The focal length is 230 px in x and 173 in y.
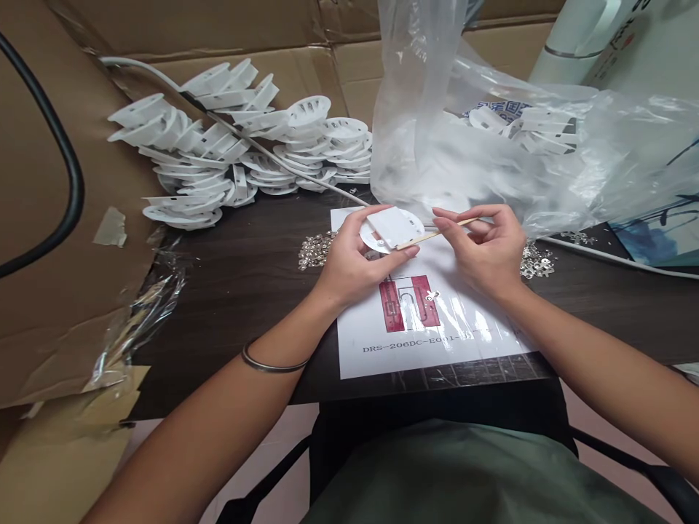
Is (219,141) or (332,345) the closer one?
(332,345)

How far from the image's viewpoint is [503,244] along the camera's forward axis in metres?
0.184

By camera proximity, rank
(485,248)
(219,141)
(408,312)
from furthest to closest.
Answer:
1. (219,141)
2. (408,312)
3. (485,248)

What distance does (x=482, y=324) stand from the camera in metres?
0.228

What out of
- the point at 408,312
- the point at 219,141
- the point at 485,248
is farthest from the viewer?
the point at 219,141

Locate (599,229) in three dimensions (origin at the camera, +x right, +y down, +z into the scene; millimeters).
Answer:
(345, -60, 251)

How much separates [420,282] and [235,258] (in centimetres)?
25.6

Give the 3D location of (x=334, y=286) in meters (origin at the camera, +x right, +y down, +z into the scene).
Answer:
(-0.012, 0.031, 0.223)

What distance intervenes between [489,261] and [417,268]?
0.332 feet

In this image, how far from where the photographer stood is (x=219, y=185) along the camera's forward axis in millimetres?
370

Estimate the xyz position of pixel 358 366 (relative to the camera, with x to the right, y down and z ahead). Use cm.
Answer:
(1.0, 14.3, 23.9)

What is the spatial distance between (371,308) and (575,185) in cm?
30.8

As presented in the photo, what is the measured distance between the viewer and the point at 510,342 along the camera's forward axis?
213 millimetres

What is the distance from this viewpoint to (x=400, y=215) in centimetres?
23.3

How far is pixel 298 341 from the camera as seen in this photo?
0.727ft

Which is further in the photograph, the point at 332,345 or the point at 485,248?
the point at 332,345

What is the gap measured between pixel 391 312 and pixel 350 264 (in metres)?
0.097

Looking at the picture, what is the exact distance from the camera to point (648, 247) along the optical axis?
8.05 inches

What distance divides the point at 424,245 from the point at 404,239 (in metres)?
0.082

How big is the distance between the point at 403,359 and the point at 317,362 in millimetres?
91

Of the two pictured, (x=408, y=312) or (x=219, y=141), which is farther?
(x=219, y=141)

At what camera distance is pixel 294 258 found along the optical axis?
331mm

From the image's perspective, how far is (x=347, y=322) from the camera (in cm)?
26.8
